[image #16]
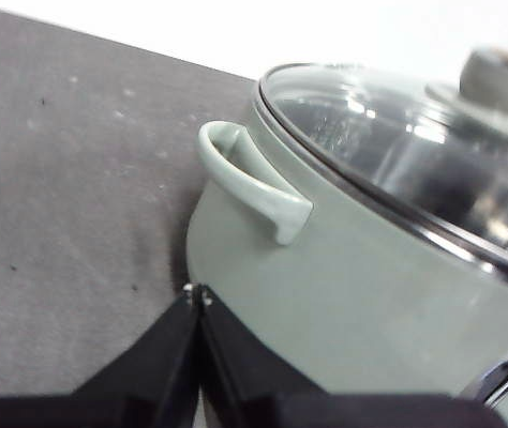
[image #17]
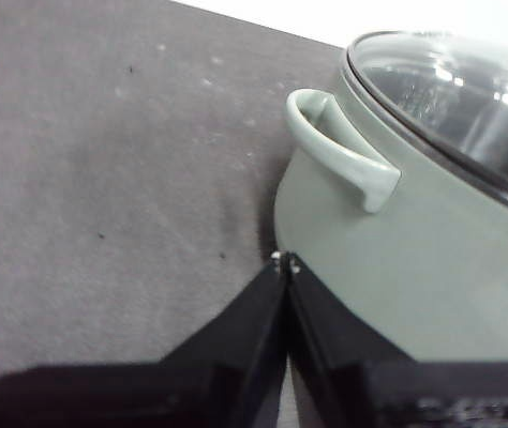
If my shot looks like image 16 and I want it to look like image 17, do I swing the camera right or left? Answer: Left
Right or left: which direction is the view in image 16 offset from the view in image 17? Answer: Right
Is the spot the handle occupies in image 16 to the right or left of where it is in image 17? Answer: Left
